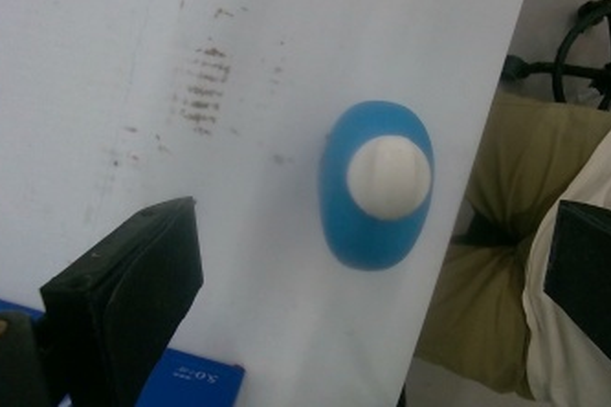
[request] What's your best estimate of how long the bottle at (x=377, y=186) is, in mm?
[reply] 80
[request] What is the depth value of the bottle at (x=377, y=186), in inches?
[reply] 5.9
